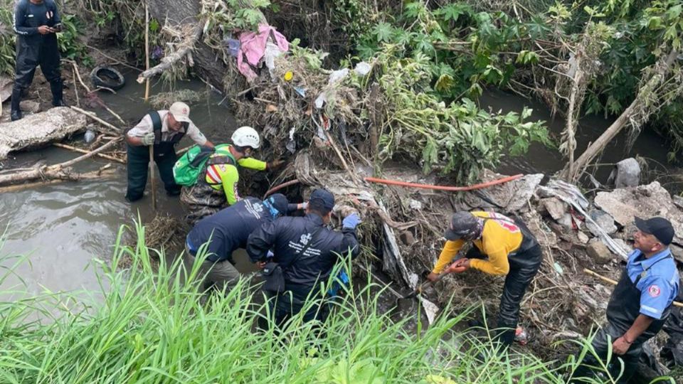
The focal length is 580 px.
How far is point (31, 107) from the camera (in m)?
8.039
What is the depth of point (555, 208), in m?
6.809
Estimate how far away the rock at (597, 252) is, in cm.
656.6
